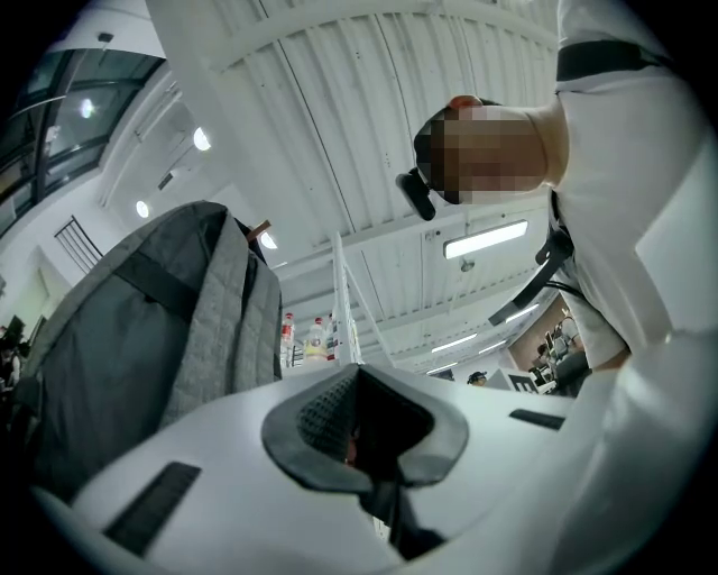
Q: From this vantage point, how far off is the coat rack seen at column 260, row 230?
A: 0.36 m.
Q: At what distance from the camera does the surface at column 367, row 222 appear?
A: 1.77 m.
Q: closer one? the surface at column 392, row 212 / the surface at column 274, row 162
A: The surface at column 274, row 162.
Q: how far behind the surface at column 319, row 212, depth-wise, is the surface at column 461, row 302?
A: 1.52 m.
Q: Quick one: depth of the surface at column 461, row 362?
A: 6.07 m.
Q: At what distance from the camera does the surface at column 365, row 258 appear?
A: 2.14 m.
